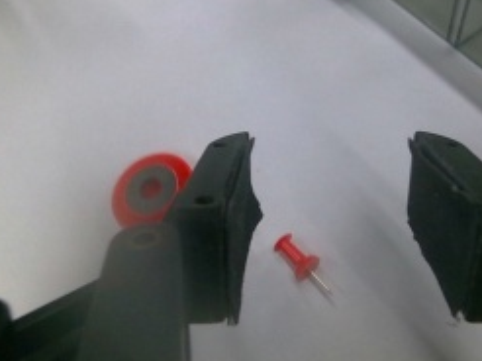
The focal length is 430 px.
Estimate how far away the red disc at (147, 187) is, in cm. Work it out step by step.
True size ~ 2.8 cm
Opposite edges: (123, 224), (170, 154)
Size in pixels = sqrt((170 - 123)**2 + (224 - 154)**2) = 84 px
Depth = focal length * true size / size in pixels = 430 * 2.8 / 84 = 14.3 cm
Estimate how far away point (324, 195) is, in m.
0.14
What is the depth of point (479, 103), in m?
0.15
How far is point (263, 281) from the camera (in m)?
0.13
